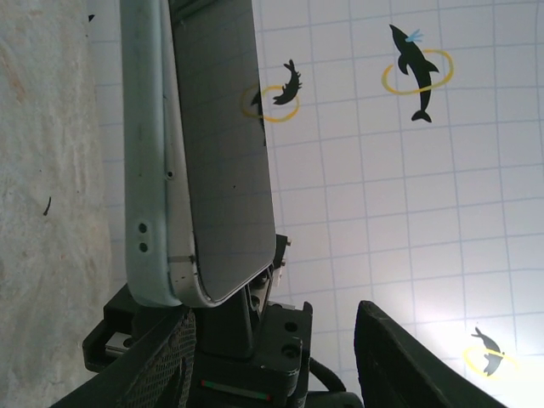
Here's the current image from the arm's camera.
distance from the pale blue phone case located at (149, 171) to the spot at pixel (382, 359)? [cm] 6.9
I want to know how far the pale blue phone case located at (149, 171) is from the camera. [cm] 8.0
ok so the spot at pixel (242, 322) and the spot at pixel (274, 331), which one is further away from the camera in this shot spot at pixel (274, 331)
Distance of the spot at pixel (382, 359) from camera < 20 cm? yep
